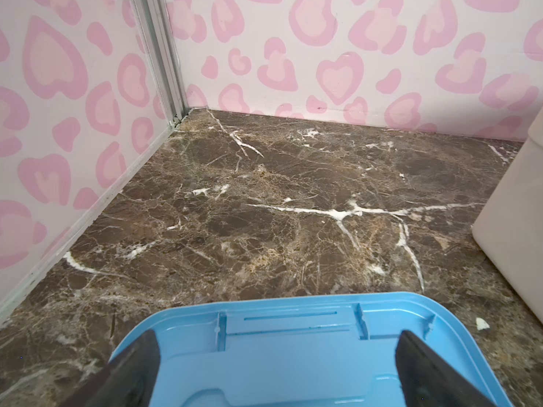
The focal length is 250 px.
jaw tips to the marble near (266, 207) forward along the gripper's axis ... 18 cm.
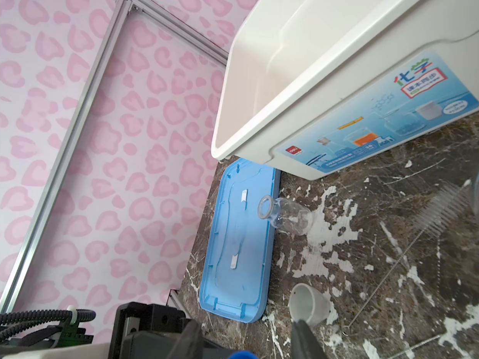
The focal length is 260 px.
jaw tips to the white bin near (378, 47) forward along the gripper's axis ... 15 cm.
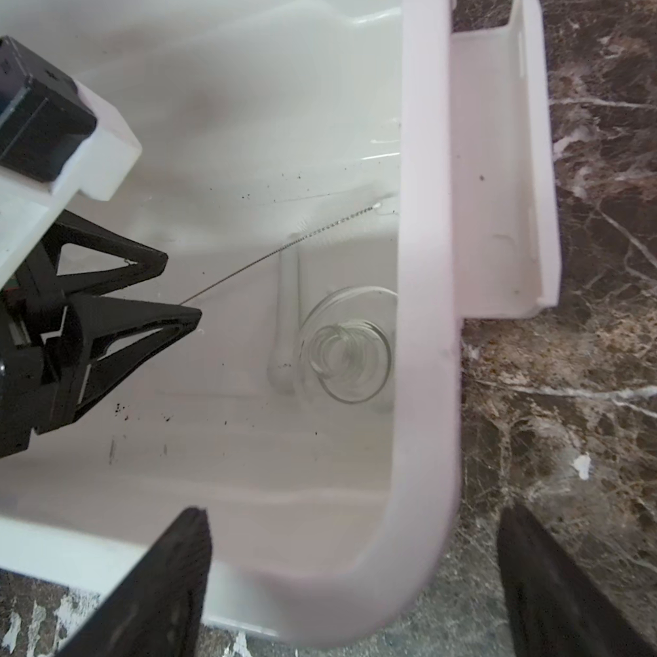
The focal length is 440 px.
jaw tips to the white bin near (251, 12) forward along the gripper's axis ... 19 cm.
